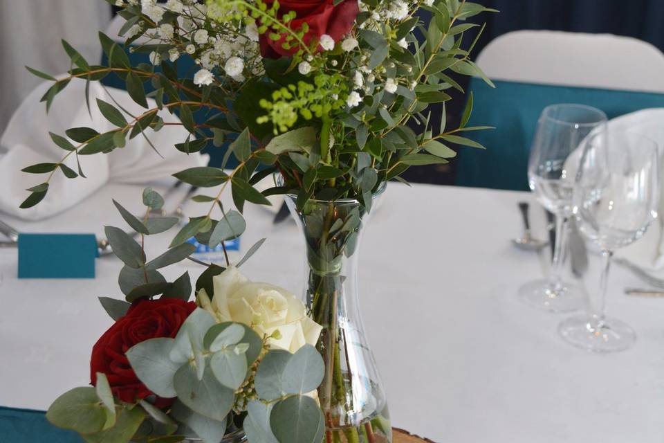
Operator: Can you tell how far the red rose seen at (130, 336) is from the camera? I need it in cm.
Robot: 77.6 centimeters.
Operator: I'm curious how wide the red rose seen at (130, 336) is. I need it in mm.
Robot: 68 millimeters.
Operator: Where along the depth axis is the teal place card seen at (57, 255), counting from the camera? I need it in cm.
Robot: 118.7 centimeters.
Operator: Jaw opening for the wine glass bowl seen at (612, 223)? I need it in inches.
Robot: 2.8 inches.
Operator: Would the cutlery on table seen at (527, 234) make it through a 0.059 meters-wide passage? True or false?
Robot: True.
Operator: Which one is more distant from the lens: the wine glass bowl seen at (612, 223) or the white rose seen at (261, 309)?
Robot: The wine glass bowl.
